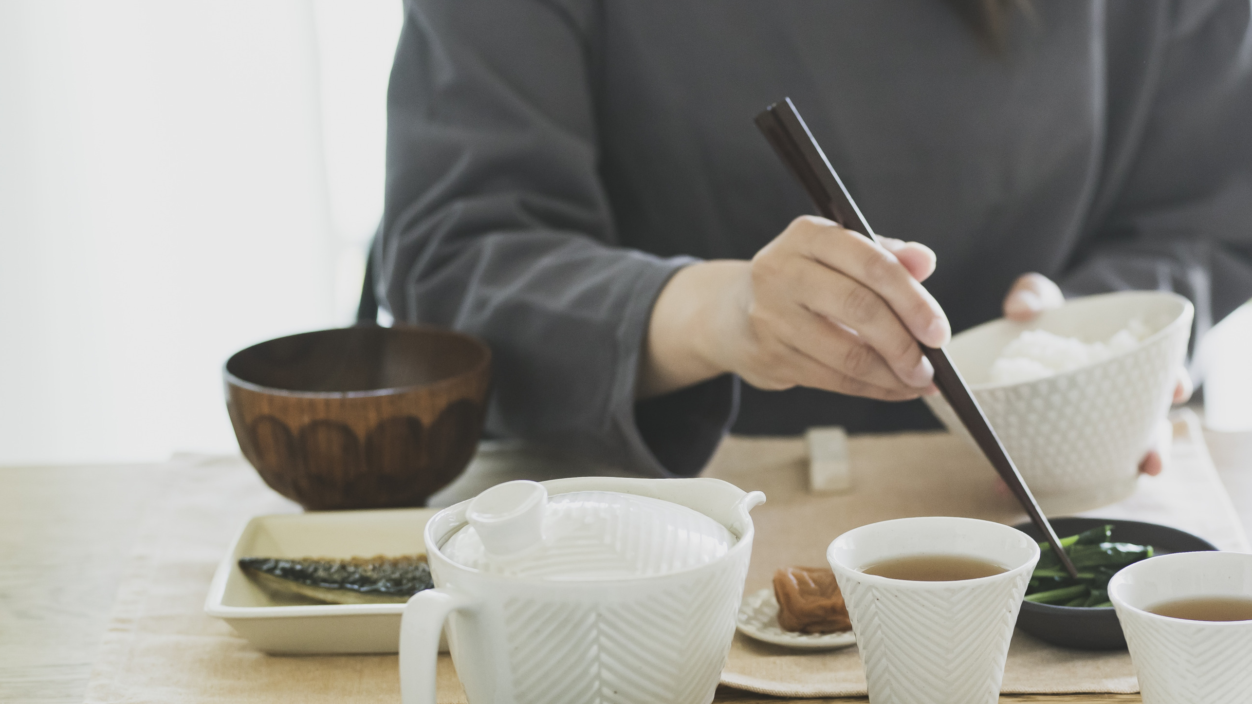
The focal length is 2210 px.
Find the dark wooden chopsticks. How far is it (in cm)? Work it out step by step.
Position in the image: (850, 217)
Edge pixels: (771, 105), (1078, 575)
Size in the image = sqrt((1078 - 771)^2 + (575 - 105)^2) = 561 px
Actual size ≈ 23.9 cm
Distance from the camera = focal length * actual size / size in the image = 2210 * 23.9 / 561 = 94.2 cm
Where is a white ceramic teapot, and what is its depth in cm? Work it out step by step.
Position in the image: (580, 618)
Edge pixels: (403, 689), (751, 549)
Size in the image = sqrt((751 - 403)^2 + (689 - 549)^2) = 375 px
Actual size ≈ 13.5 cm
Distance from the camera = focal length * actual size / size in the image = 2210 * 13.5 / 375 = 79.6 cm
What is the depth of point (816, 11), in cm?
125.1
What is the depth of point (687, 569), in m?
0.79
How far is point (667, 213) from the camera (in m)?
1.33
